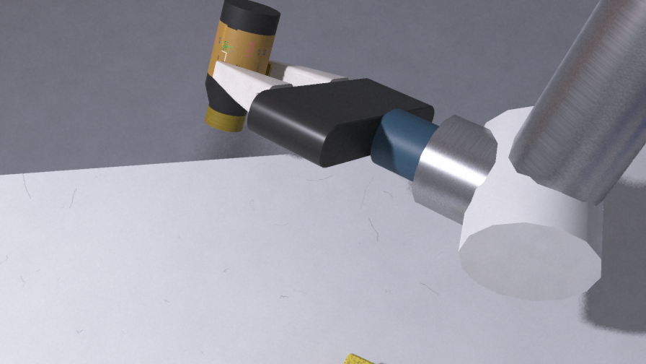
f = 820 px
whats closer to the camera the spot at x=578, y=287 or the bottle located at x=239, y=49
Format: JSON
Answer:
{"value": "spot at x=578, y=287"}
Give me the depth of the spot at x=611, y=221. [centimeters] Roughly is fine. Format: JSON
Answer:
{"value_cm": 65}
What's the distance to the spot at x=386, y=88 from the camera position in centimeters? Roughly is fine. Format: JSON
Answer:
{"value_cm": 62}
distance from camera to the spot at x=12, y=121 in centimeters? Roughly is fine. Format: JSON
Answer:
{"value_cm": 174}
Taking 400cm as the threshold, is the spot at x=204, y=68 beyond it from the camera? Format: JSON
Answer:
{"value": false}
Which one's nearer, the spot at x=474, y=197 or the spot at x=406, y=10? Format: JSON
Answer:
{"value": "spot at x=474, y=197"}
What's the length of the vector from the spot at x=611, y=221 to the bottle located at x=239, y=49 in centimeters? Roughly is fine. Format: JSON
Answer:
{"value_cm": 32}
